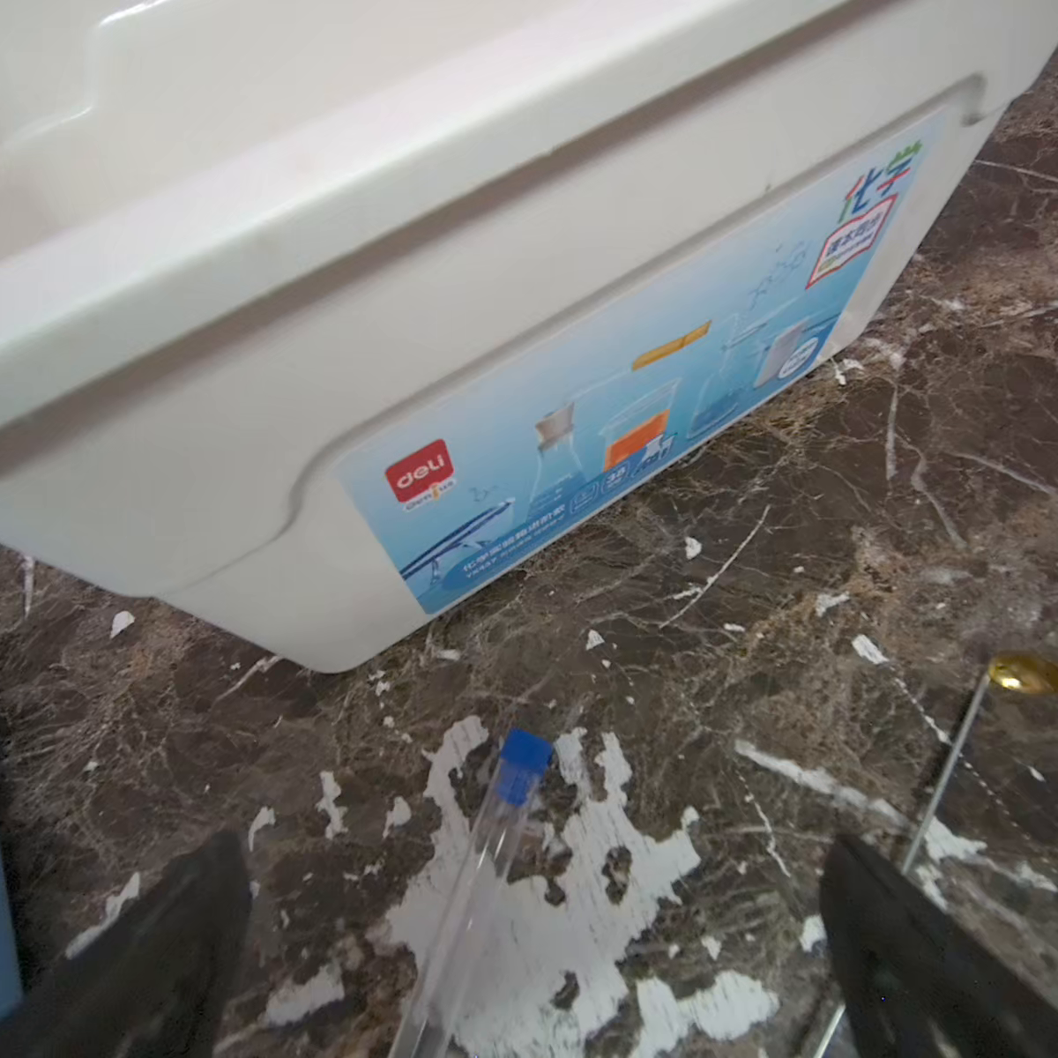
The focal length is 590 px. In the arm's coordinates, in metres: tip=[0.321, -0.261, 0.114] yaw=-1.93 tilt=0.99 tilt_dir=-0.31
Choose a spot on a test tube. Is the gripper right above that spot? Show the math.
Test tube: at (465, 927)
Where the gripper would land: (549, 882)
Offset right in the picture ≈ -0.026 m
Offset up in the picture ≈ -0.011 m
Picture right, in the arm's axes = (cos(yaw), sin(yaw)) = (cos(-1.93), sin(-1.93)) = (-0.352, -0.936)
Picture up, in the arm's axes = (-sin(yaw), cos(yaw)) = (0.936, -0.352)
Move = offset right × picture right + offset up × picture up = -0.026 × (-0.352, -0.936) + (-0.011) × (0.936, -0.352) = (-0.001, 0.028) m
Goal = tip + move = (0.321, -0.261) + (-0.001, 0.028) = (0.320, -0.233) m
Distance to move = √((-0.001)² + 0.028²) = 0.028 m
Lined up (within 0.02 m)? 0.028 ≥ 0.02, so no
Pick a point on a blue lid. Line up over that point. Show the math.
Blue lid: at (524, 747)
Where the gripper would land: (549, 882)
Offset right in the picture ≈ -0.007 m
Offset up in the picture ≈ 0.036 m
Picture right, in the arm's axes = (cos(yaw), sin(yaw)) = (cos(-1.93), sin(-1.93)) = (-0.352, -0.936)
Picture up, in the arm's axes = (-sin(yaw), cos(yaw)) = (0.936, -0.352)
Move = offset right × picture right + offset up × picture up = -0.007 × (-0.352, -0.936) + 0.036 × (0.936, -0.352) = (0.036, -0.006) m
Goal = tip + move = (0.321, -0.261) + (0.036, -0.006) = (0.357, -0.267) m
Distance to move = √(0.036² + (-0.006)²) = 0.036 m
Already lined up (within 0.02 m)? 0.036 ≥ 0.02, so no
